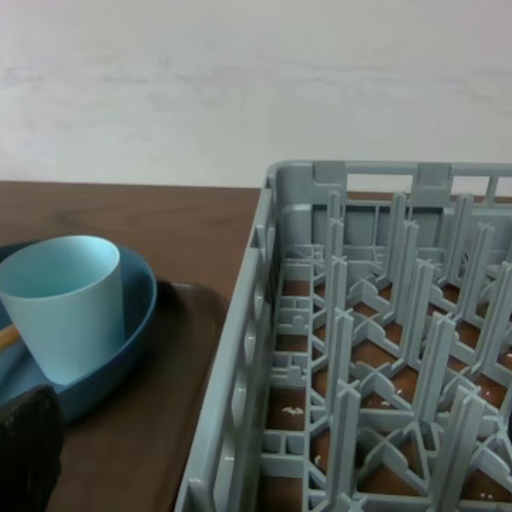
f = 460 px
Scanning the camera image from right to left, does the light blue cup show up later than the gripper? yes
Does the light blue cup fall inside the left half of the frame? yes
